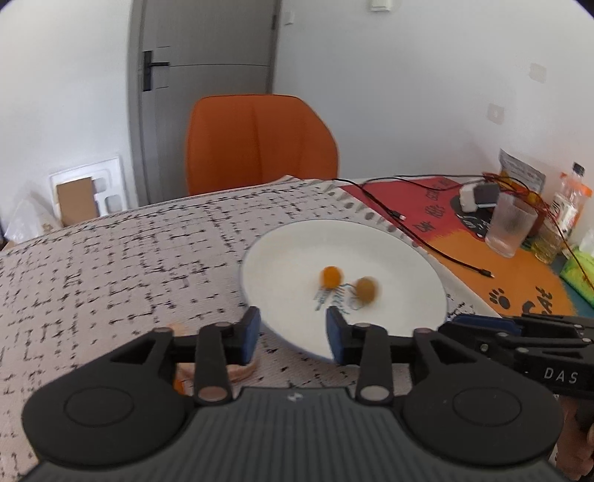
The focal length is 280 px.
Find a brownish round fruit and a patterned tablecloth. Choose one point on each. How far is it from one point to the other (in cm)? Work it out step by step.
Brownish round fruit: pixel (366, 289), depth ≈ 27.0 cm
Patterned tablecloth: pixel (130, 252), depth ≈ 30.7 cm
Offset across the image ≈ 28.3 cm
Depth offset = 30.7 - 27.0 = 3.7 cm
Distance = sqrt(offset across the image^2 + depth offset^2) = sqrt(28.3^2 + 3.7^2) = 28.5 cm
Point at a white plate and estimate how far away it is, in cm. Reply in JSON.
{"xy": [420, 260], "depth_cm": 29.7}
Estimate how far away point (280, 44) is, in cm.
135.8
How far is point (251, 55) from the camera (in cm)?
136.1
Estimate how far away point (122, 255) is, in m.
0.303
